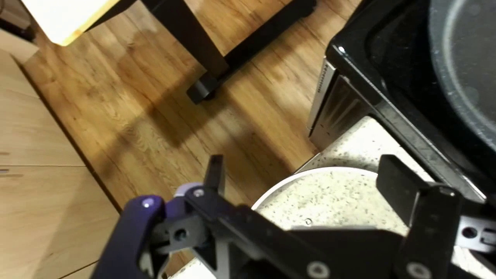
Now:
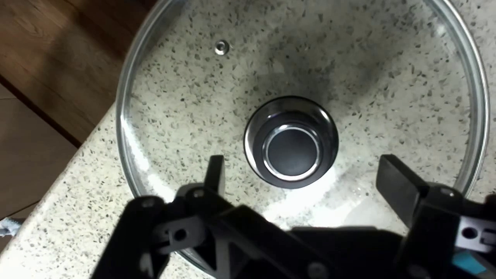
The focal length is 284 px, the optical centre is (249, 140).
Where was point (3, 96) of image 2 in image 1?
[76, 164]
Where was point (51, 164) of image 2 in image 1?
[100, 231]
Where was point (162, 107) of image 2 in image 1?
hidden
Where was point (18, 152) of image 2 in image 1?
[79, 216]
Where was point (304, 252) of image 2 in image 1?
on the gripper
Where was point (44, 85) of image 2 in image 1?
[108, 158]
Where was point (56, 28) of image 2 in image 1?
[132, 116]
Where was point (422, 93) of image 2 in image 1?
hidden
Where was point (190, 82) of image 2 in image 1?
hidden
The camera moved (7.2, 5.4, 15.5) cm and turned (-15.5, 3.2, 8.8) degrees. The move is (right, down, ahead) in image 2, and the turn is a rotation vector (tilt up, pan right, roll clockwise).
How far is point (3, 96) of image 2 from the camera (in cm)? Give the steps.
In image 1: (76, 164)
Lens distortion: small
Without the rotation = (76, 164) rotated by (15.5, -3.2, -8.8) degrees = (53, 115)
Shift in x = 53 - 3 = 50 px
Pixels from centre = 53 - 249 = -196 px
Depth = (focal length × move right - pixels from centre × move ahead) / shift = (284 × 7.2 - (-196) × 15.5) / 50 = (2044.8 - (-3038)) / 50 = 5082.8 / 50 = 101.7 cm
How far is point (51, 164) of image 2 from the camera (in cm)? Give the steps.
In image 1: (100, 231)
Lens distortion: small
Without the rotation = (100, 231) rotated by (15.5, -3.2, -8.8) degrees = (98, 175)
Shift in x = 98 - 51 = 47 px
Pixels from centre = 98 - 249 = -151 px
Depth = (focal length × move right - pixels from centre × move ahead) / shift = (284 × 7.2 - (-151) × 15.5) / 47 = (2044.8 - (-2340.5)) / 47 = 4385.3 / 47 = 93.3 cm
